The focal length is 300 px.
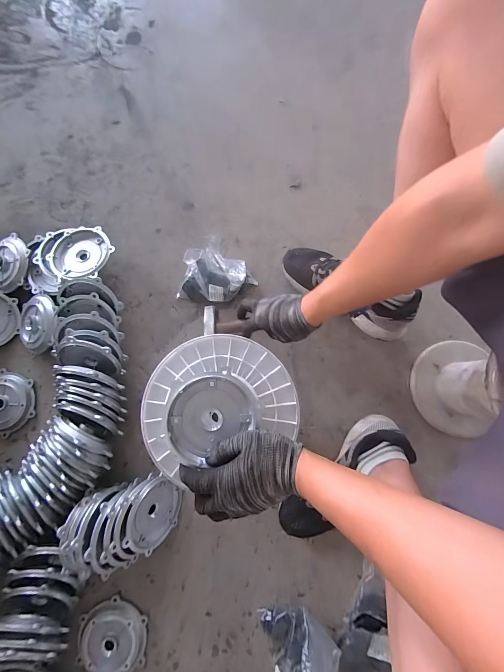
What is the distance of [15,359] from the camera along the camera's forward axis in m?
0.637

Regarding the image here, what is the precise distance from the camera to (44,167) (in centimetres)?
70.3

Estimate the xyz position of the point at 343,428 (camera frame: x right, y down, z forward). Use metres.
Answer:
(0.195, 0.197, 0.657)

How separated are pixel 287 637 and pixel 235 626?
0.104 m

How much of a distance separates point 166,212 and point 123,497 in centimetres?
61.4

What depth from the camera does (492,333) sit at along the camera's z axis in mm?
399

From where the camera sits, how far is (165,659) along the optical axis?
0.579 metres

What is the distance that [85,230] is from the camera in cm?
62.5

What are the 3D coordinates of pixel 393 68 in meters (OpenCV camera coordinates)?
(0.369, -0.704, 0.773)

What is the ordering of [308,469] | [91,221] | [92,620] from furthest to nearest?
[91,221] > [92,620] > [308,469]

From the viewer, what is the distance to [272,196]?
2.367 feet

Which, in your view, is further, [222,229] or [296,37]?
[296,37]

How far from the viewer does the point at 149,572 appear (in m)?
0.594

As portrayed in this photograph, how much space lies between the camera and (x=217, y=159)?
2.391 ft

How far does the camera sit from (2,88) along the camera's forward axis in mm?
735

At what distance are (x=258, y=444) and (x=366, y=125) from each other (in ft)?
2.728

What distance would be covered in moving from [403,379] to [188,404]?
501mm

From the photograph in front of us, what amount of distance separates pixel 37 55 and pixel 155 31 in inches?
13.12

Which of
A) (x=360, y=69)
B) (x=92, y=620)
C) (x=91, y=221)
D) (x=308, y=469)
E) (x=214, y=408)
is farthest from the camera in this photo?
(x=360, y=69)

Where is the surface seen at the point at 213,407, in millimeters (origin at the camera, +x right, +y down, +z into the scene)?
(-54, 96, 405)

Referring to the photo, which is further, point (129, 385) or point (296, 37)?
point (296, 37)

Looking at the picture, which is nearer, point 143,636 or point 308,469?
point 308,469

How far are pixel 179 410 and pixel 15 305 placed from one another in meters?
0.529
